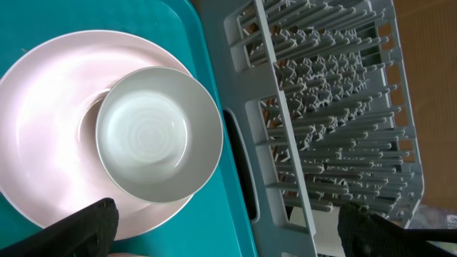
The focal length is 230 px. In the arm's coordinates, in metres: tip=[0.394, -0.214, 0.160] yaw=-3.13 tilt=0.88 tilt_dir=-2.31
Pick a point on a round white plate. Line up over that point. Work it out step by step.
Round white plate: pixel (56, 83)
Going straight down, the gripper lands at: (128, 184)
Error right in the image ≈ -0.058 m
Error up in the image ≈ 0.083 m
Image right, in the arm's axes = (cos(yaw), sin(yaw)) = (cos(-3.13), sin(-3.13)) = (-1.000, -0.012)
Image up, in the arm's axes = (-sin(yaw), cos(yaw)) = (0.012, -1.000)
Move = error right * image right + error up * image up = -0.058 * (-1.000, -0.012) + 0.083 * (0.012, -1.000) = (0.059, -0.082) m
New position = tip + move = (0.394, -0.214) + (0.059, -0.082) = (0.453, -0.296) m
Distance to move = sqrt(0.059^2 + (-0.082)^2) = 0.101 m
Already lined up (within 0.02 m)? 0.101 >= 0.02, so no
